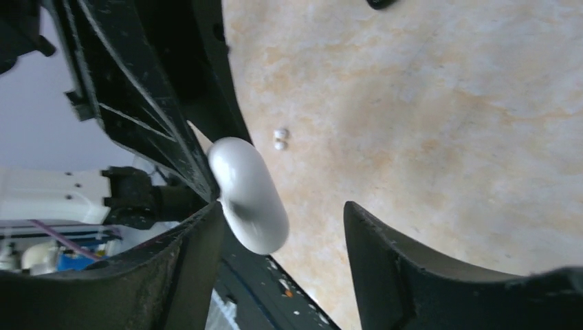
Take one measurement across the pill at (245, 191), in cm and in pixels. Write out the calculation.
True span ≈ 6.4 cm
Opposite edges: (223, 138), (272, 253)
Apparent span = √((272 - 223)² + (253 - 138)²) = 125 px
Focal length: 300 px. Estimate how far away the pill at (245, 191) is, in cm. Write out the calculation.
Depth = focal length × true span / apparent span = 300 × 6.4 / 125 = 15.4 cm
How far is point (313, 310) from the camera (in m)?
0.337
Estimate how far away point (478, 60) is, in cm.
24.6
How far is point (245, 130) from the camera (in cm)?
16.6
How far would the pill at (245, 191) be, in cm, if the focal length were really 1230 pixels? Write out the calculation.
Depth = focal length × true span / apparent span = 1230 × 6.4 / 125 = 63.0 cm
